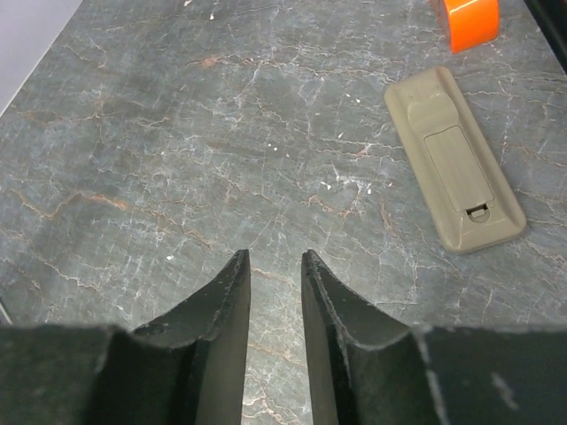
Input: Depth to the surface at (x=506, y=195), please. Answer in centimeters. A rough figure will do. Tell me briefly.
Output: Maybe 23 centimetres.
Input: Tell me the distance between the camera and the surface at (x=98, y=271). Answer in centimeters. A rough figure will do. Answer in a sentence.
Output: That's 36 centimetres.
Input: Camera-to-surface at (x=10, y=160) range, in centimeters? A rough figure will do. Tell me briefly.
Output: Roughly 47 centimetres from the viewpoint.
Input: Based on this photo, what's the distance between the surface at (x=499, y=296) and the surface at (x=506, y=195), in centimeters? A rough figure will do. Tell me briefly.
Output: Around 6 centimetres, point to point.
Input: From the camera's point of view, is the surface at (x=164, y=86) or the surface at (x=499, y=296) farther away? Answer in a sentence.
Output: The farther one is the surface at (x=164, y=86).
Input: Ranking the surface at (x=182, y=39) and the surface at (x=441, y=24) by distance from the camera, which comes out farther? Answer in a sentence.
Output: The more distant is the surface at (x=182, y=39).
